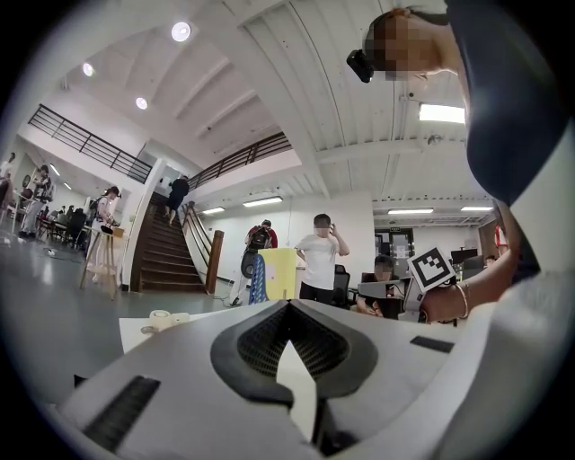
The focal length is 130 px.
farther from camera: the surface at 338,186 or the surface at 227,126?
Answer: surface at 227,126
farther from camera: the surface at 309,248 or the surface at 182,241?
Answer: surface at 182,241
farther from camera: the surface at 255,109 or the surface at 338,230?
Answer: surface at 255,109
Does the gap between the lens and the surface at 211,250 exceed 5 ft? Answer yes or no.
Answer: yes
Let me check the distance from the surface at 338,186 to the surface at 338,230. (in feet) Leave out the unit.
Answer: 3
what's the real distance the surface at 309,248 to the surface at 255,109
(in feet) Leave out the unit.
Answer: 19
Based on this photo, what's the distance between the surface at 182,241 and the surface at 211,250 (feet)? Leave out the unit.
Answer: 5
